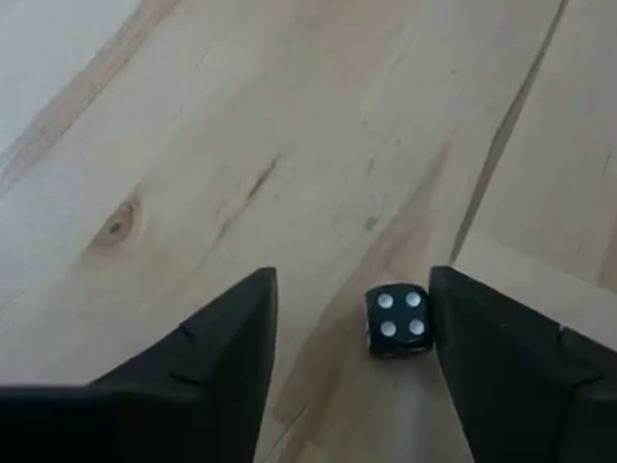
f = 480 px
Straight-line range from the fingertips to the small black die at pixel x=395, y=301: 0.01 metres.
